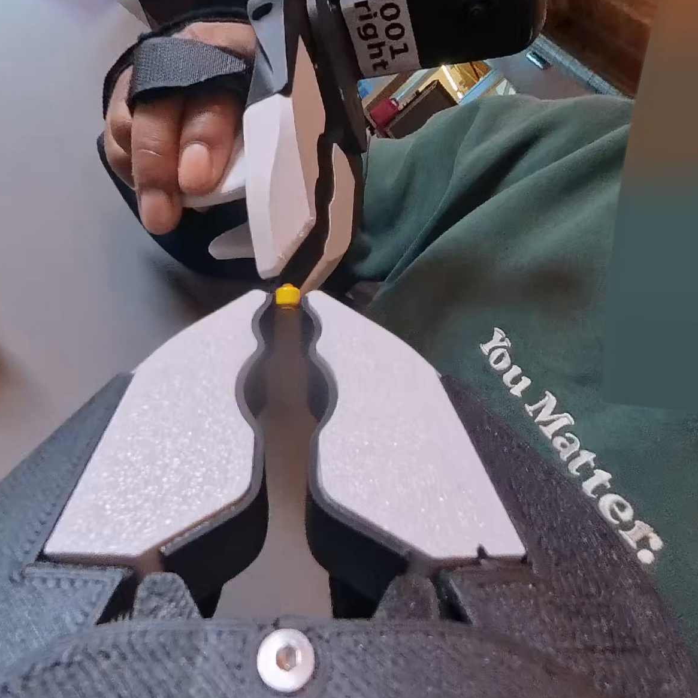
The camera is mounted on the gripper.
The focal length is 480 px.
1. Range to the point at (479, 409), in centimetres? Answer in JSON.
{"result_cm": 9}
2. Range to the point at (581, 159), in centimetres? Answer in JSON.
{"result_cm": 31}
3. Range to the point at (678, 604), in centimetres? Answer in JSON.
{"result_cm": 21}
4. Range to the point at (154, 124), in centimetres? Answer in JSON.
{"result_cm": 15}
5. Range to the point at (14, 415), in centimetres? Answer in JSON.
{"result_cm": 14}
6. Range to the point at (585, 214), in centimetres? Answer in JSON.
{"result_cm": 30}
